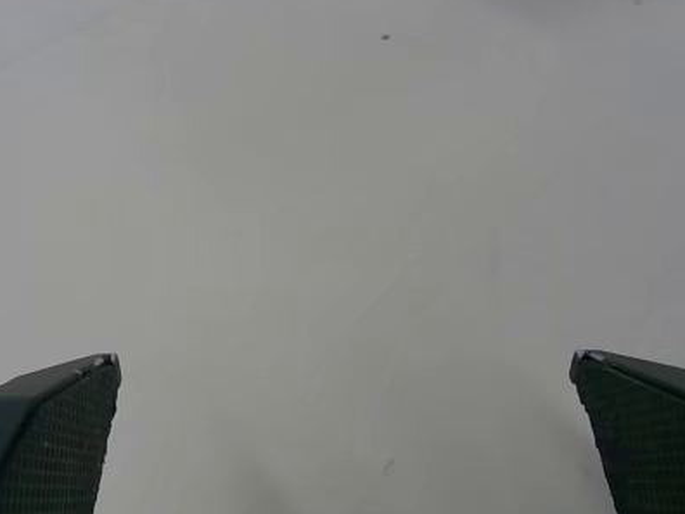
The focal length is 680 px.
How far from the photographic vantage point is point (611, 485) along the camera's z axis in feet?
0.308

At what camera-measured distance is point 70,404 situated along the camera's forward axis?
81 millimetres

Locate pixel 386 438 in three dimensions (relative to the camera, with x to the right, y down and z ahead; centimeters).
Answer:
(1.0, 4.4, 16.5)

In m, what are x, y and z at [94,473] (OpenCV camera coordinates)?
(-0.034, 0.030, 0.089)

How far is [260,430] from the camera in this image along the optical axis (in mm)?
170

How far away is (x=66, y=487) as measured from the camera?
0.253ft

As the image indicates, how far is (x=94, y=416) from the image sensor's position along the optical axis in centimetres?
9.0

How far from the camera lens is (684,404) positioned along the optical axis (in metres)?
0.078

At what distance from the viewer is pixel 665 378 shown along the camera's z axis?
8.5 centimetres

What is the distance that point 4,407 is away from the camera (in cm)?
7.0

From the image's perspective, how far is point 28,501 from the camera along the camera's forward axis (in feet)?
0.216
